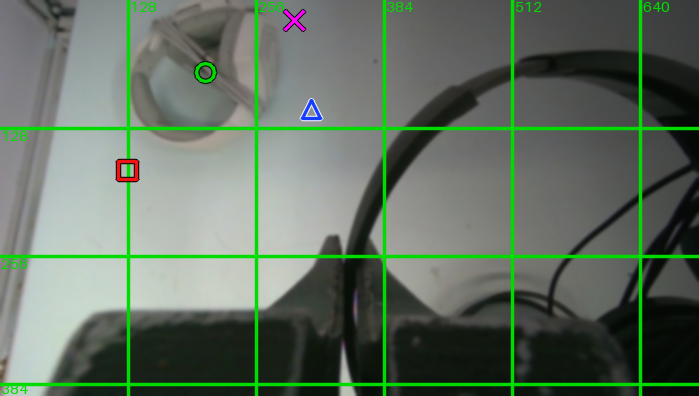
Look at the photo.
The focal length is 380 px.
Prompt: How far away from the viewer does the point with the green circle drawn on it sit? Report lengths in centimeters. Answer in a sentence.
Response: From where the picture was taken, the point with the green circle drawn on it is about 48.6 centimeters away.

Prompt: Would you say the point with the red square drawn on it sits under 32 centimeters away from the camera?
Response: no

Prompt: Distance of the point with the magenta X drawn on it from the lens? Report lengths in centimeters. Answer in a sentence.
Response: Looking through the camera, the point with the magenta X drawn on it is about 56.3 centimeters away.

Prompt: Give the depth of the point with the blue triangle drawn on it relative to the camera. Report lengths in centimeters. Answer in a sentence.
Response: From the viewpoint of this photo, the point with the blue triangle drawn on it is 52.1 centimeters away.

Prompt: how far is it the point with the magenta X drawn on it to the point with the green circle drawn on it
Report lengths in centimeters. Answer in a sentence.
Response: distance from the point with the magenta X drawn on it to the point with the green circle drawn on it is roughly 16.3 centimeters

